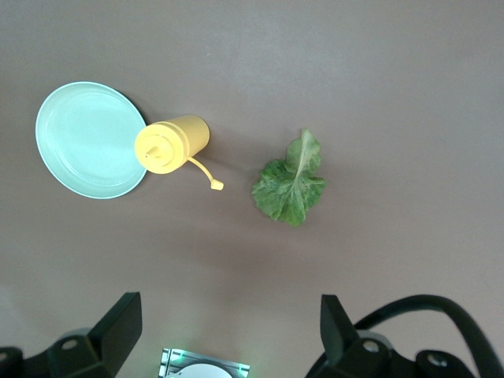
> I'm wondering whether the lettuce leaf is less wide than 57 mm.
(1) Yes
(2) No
2
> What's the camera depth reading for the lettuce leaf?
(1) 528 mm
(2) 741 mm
1
